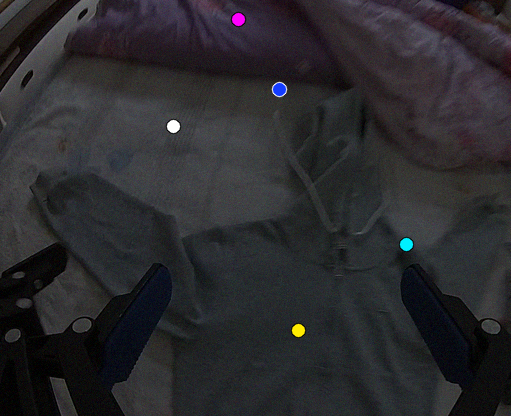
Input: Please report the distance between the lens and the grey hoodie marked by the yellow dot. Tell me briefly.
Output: Close to 44.9 cm.
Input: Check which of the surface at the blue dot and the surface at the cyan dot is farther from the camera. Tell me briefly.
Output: The surface at the blue dot is more distant.
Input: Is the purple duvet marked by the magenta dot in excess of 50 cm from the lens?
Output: yes
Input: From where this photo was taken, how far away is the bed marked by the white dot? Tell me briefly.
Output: Depth: 58.4 cm.
